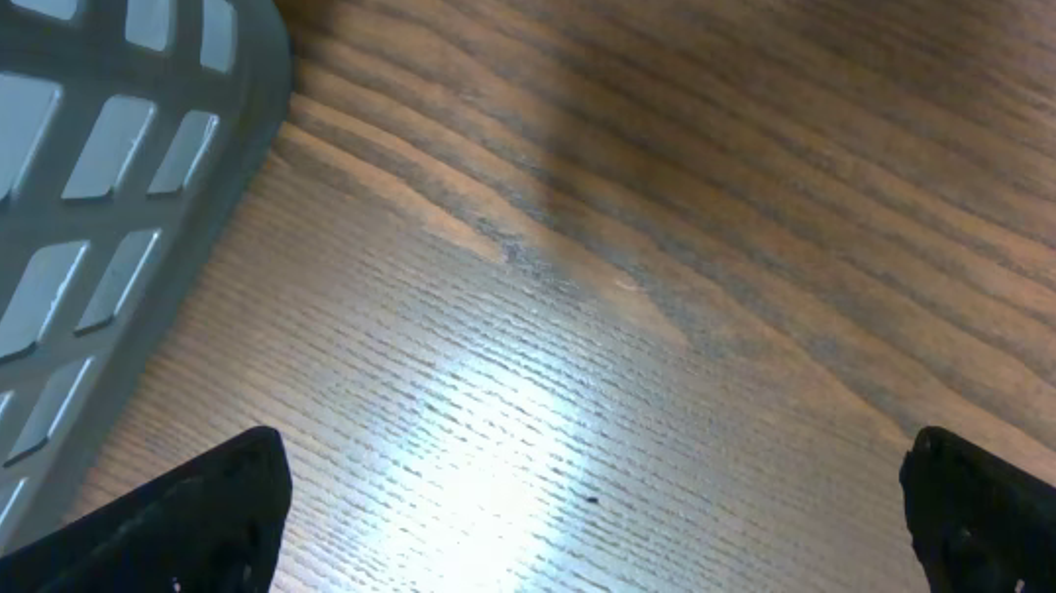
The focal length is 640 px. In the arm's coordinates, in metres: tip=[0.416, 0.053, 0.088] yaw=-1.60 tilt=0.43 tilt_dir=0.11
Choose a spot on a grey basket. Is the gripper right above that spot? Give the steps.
Grey basket: at (124, 81)
Going straight down, the gripper lands at: (607, 342)
Error right in the picture ≈ -0.091 m
Error up in the picture ≈ 0.062 m
Picture right, in the arm's axes = (cos(yaw), sin(yaw)) = (cos(-1.60), sin(-1.60)) = (-0.029, -1.000)
Picture up, in the arm's axes = (-sin(yaw), cos(yaw)) = (1.000, -0.029)
Move = error right × picture right + error up × picture up = -0.091 × (-0.029, -1.000) + 0.062 × (1.000, -0.029) = (0.065, 0.089) m
Target = tip + move = (0.416, 0.053) + (0.065, 0.089) = (0.481, 0.142) m
Distance to move = √(0.065² + 0.089²) = 0.110 m
Lined up (within 0.02 m)? 0.110 ≥ 0.02, so no
